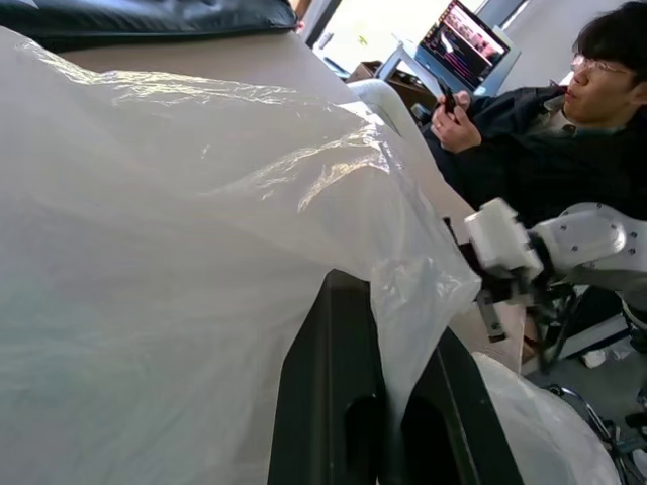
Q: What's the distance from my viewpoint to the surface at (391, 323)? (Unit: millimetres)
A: The surface at (391, 323) sits about 65mm away.
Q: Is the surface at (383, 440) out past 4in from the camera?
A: Nope
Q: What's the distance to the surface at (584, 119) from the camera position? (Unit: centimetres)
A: I'd say 93.5cm.
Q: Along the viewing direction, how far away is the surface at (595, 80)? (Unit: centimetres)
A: 88.5cm.
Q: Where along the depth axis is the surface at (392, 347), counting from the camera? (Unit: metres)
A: Depth: 0.063m.
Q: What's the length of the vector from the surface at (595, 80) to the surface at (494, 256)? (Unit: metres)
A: Estimated: 0.856m.
